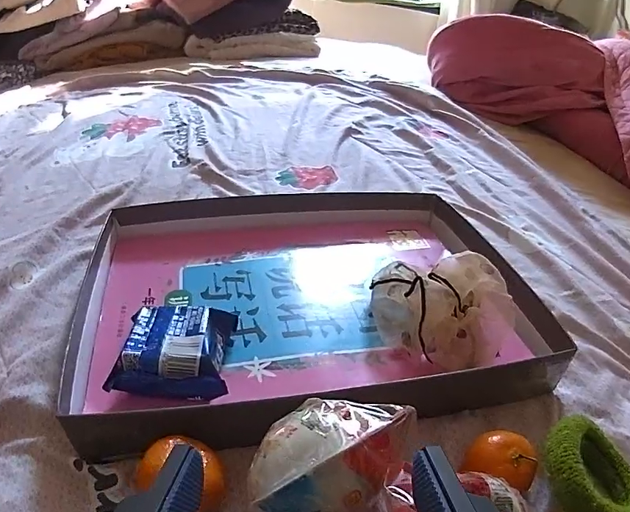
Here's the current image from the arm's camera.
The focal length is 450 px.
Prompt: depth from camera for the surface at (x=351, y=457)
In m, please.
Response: 0.160

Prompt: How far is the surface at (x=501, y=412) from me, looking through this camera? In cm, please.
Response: 24.8

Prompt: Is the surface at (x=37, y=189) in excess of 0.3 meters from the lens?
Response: Yes.

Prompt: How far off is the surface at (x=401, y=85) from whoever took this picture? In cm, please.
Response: 83.1

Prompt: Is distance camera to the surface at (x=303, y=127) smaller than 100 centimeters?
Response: Yes.

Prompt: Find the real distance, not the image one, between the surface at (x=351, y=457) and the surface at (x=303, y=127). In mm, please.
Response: 545

